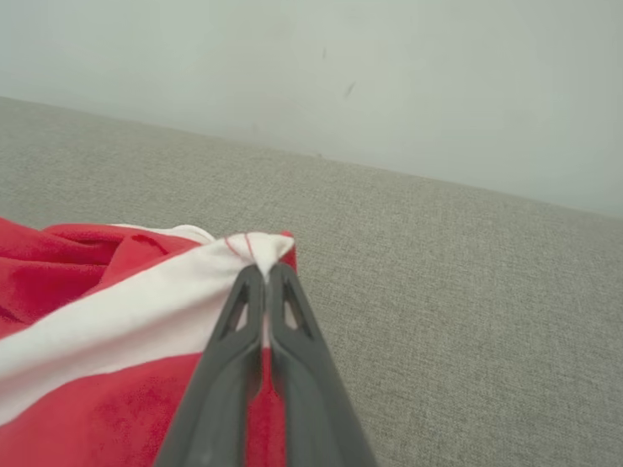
Q1. checking depth order, point (497,290) or point (192,153) nearer the camera? Reply in plain English.
A1. It looks like point (497,290) is nearer.

Q2. How far does the camera sit from point (13,64)? Reply in plain English.
A2. Depth: 59.4 cm.

Q3. Between point (474,318) and point (163,53), what's closest to the camera? Reply in plain English.
A3. It looks like point (474,318) is nearer.

